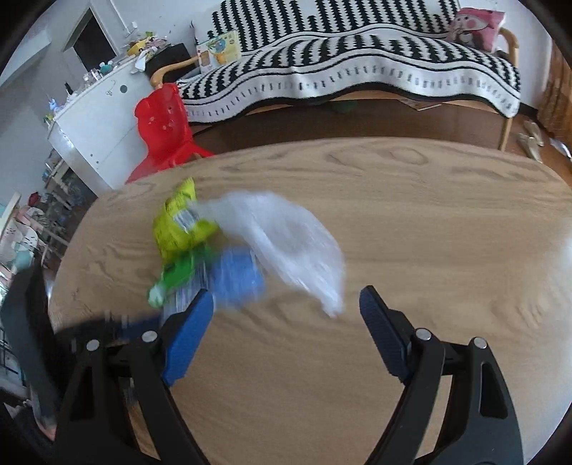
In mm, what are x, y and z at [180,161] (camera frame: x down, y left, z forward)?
(-289, 422, 761)

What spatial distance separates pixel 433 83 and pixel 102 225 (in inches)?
40.10

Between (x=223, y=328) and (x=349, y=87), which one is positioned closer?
(x=223, y=328)

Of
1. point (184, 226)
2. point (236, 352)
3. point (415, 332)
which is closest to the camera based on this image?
point (415, 332)

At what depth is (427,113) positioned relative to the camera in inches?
36.21

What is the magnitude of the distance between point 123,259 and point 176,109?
76.7cm

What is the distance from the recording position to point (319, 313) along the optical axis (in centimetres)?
15.2

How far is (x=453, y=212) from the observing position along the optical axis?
156 millimetres

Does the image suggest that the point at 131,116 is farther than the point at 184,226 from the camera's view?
Yes

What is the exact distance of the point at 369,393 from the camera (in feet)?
0.358

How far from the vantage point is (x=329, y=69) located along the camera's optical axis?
22.43 inches

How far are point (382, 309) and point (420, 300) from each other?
70 mm

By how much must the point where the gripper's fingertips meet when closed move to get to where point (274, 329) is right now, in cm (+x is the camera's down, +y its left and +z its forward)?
(3.5, 1.1, 2.5)

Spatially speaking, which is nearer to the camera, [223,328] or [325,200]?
[223,328]

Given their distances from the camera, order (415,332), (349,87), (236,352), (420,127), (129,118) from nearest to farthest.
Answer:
(415,332) < (236,352) < (349,87) < (420,127) < (129,118)

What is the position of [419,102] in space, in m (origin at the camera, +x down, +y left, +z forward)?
(-0.820, -0.822, 0.994)

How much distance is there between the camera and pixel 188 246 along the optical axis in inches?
7.69

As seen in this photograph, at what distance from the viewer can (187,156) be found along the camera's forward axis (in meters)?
0.792

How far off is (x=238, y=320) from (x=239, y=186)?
15.9cm

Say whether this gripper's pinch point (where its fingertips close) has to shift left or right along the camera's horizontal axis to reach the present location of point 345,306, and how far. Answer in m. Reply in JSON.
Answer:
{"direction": "right", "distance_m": 0.041}

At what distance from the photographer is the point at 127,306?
211 millimetres

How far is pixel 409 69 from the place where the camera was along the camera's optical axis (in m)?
0.466

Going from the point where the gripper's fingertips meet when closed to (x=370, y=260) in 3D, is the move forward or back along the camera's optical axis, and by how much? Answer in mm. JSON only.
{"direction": "forward", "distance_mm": 32}

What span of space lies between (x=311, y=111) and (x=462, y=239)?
1.152 m

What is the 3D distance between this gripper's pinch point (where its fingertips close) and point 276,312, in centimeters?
4.1

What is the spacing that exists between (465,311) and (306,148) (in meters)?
0.245

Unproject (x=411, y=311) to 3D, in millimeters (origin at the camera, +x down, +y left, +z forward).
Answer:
(54, -88, 130)
